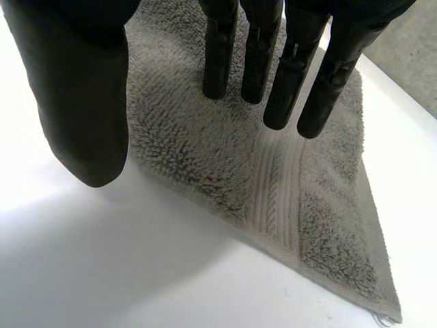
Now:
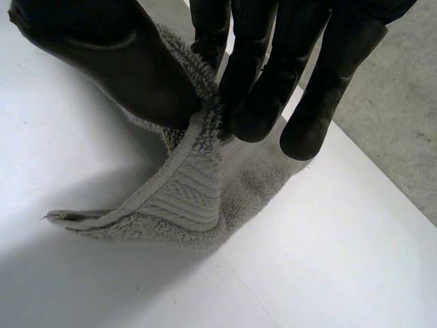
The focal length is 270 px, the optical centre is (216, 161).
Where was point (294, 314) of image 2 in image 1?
out of view
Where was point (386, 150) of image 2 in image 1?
out of view
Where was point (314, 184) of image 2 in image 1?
out of view
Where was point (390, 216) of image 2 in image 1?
out of view
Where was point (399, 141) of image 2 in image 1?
out of view
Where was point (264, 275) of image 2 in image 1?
[420, 301]
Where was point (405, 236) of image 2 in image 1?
out of view
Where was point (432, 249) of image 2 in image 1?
out of view
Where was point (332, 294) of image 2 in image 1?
out of view
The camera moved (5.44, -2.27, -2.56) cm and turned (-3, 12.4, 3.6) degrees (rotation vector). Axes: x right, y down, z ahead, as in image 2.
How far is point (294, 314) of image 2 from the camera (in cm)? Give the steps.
In image 1: out of view, so can't triangulate
Depth ≈ 21.6 cm
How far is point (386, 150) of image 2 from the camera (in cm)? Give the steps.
In image 1: out of view, so can't triangulate
Depth ≈ 60.8 cm
